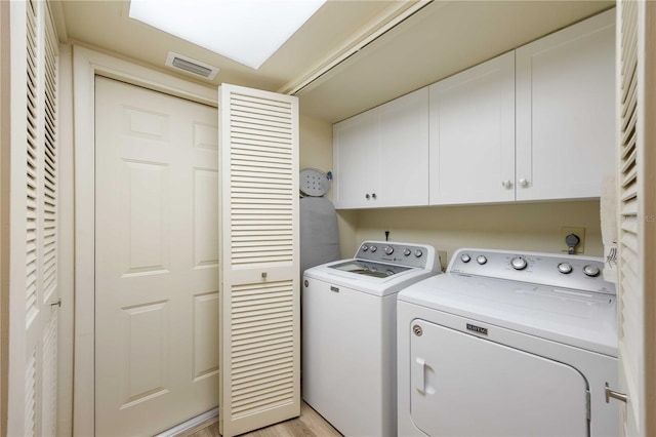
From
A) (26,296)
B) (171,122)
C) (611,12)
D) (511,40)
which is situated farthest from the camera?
(171,122)

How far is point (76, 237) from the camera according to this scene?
1377 millimetres

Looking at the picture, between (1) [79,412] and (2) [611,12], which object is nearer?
(2) [611,12]

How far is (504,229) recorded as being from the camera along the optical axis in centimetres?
174

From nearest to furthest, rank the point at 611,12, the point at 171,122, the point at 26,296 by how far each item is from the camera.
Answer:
the point at 26,296
the point at 611,12
the point at 171,122

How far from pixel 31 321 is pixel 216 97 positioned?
59.3 inches

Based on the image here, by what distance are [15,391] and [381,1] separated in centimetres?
165

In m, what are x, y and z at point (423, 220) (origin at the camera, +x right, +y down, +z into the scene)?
(0.75, 0.01, 2.15)

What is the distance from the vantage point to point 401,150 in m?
1.90

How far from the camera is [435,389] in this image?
1219 millimetres

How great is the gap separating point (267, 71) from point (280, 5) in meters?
0.47

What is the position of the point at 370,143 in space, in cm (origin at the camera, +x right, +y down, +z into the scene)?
(33, -59, 213)

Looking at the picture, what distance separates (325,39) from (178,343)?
6.40 ft

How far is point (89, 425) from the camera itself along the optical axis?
1420 mm

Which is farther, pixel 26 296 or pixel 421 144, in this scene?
pixel 421 144

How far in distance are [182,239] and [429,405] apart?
1.63 m

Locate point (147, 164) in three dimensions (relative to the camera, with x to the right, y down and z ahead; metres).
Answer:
(-1.07, -0.32, 1.62)

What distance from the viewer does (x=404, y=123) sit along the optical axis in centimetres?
189

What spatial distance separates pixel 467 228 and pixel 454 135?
0.67 m

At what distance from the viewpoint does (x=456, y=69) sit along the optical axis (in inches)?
62.2

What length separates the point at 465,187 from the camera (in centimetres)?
157

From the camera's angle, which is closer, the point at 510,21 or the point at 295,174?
the point at 510,21

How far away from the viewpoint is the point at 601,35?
115cm
